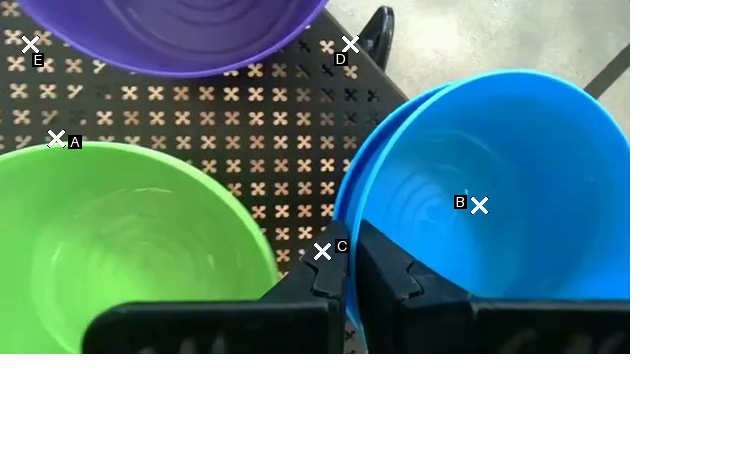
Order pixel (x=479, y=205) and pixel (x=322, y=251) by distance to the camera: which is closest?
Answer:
pixel (x=322, y=251)
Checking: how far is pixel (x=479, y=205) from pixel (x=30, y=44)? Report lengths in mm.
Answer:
214
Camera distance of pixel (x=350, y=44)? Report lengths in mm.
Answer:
152
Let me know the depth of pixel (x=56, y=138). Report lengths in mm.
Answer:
145
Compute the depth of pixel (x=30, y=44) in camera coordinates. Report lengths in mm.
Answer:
137
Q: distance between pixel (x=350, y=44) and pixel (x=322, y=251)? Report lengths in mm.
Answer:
111
